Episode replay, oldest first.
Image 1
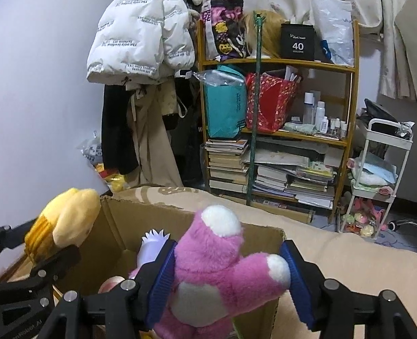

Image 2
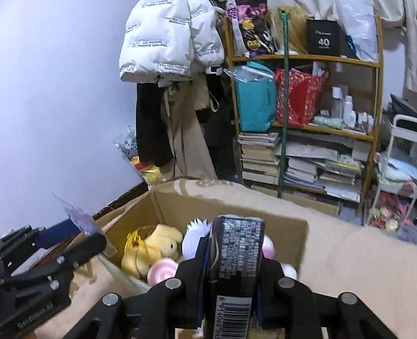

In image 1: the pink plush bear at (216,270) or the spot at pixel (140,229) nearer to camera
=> The pink plush bear at (216,270).
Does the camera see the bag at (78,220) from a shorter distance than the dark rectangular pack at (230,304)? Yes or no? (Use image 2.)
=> No.
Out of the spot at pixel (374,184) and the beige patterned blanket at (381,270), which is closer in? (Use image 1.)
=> The beige patterned blanket at (381,270).
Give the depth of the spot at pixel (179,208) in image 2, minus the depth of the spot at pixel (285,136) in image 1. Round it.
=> -0.54 m.
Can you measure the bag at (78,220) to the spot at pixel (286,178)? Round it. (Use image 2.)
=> 1.00 m.
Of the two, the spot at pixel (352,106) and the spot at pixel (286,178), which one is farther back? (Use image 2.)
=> The spot at pixel (286,178).
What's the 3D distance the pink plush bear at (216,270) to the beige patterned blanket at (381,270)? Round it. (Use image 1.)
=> 0.32 m.
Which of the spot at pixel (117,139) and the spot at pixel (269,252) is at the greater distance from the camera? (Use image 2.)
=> The spot at pixel (117,139).
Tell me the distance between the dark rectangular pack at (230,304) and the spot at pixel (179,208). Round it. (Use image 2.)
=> 0.25 m.
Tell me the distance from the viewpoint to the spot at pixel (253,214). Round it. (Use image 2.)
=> 0.25 m.
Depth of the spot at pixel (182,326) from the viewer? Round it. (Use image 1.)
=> 0.10 m.
